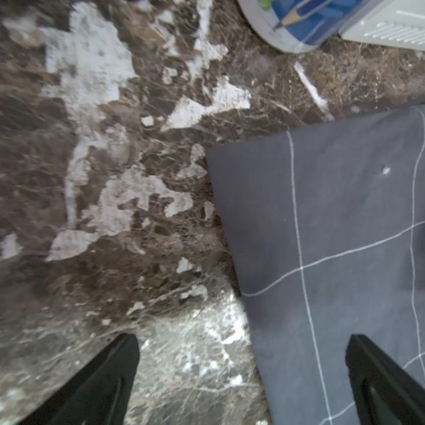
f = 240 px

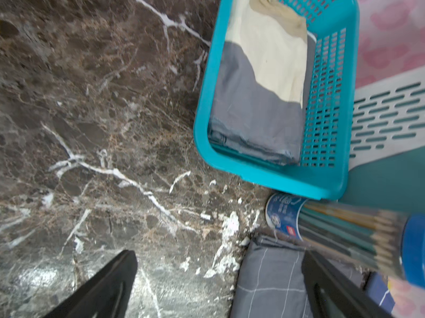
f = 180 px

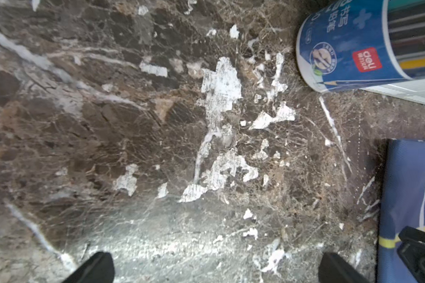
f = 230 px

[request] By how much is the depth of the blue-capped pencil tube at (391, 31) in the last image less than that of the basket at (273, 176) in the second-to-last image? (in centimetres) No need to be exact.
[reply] 8 cm
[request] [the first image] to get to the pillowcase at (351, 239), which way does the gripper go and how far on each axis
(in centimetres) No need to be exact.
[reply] right by 6 cm, then up by 1 cm, then forward by 6 cm
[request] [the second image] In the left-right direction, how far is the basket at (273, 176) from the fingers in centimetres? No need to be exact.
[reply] right by 6 cm
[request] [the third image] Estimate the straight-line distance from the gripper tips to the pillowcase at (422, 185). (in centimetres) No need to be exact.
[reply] 29 cm
